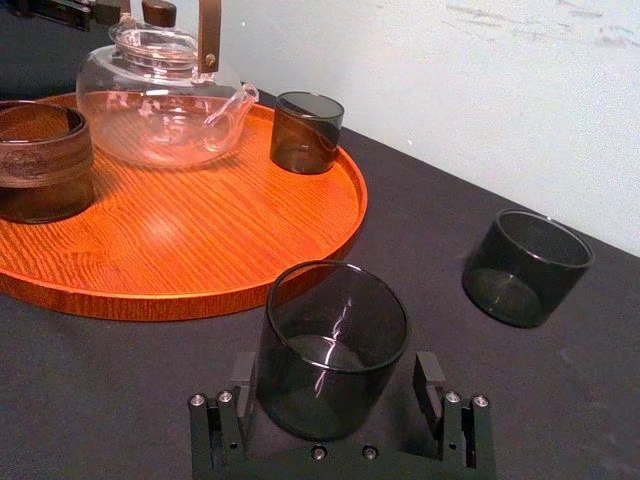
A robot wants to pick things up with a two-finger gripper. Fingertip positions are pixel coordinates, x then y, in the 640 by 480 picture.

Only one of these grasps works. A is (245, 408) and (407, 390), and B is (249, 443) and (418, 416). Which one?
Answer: A

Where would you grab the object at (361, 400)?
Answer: [[247, 399], [401, 393]]

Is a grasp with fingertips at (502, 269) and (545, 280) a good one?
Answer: No

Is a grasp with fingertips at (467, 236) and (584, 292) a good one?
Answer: Yes

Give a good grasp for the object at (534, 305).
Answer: [[467, 236], [584, 301]]

